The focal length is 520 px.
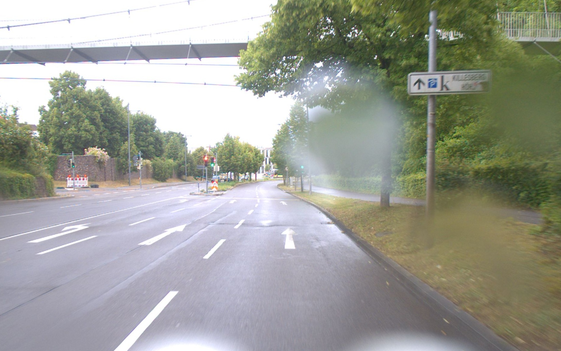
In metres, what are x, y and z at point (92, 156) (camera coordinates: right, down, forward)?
(-21.66, -2.08, 60.61)

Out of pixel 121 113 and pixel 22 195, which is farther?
pixel 121 113

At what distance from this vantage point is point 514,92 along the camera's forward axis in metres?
33.0

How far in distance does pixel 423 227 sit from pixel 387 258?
227 centimetres

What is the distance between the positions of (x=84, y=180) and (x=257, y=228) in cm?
4495

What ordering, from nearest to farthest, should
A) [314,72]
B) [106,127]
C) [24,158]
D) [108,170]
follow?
[314,72] < [24,158] < [108,170] < [106,127]

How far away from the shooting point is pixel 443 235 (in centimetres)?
1081

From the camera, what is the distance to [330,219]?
20.0m

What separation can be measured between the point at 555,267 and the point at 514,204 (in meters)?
11.1

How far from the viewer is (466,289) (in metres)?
6.44

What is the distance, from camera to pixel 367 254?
10880 mm

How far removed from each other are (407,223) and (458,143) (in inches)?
625

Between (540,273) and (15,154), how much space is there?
107 feet

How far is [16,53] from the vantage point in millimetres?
22525

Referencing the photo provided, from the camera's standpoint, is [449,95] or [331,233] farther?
[331,233]

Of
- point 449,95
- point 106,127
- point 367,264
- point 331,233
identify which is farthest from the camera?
point 106,127

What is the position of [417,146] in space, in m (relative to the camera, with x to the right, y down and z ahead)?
(9.45, -1.87, 35.64)

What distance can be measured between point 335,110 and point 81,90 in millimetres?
59545

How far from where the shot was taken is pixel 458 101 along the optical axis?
14.1 m

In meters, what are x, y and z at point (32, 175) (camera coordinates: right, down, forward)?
(-15.53, -0.04, 32.98)

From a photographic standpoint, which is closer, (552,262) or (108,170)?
(552,262)

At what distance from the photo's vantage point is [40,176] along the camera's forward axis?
108 feet

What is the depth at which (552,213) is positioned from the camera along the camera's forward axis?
319 inches
